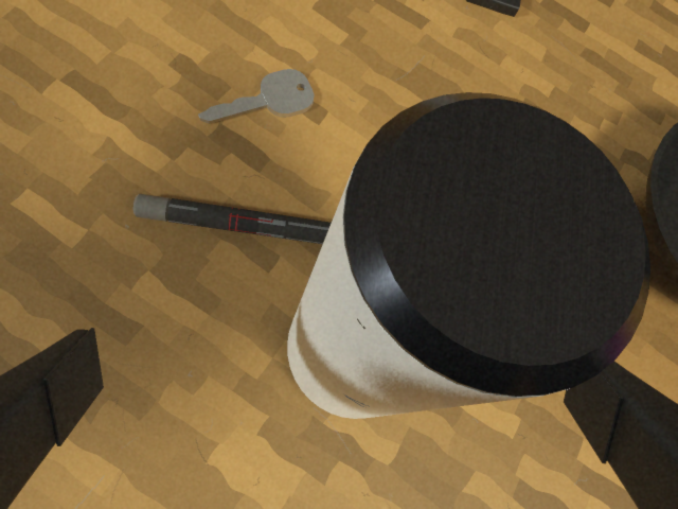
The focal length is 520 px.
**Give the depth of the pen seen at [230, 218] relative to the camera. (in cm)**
20.6 cm

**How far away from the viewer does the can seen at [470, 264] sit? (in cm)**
7.8 cm

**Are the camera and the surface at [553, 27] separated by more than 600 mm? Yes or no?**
no

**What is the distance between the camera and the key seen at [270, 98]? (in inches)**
9.2 in

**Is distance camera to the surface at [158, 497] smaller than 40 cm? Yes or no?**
yes

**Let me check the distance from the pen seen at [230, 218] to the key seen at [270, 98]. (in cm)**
6.4 cm

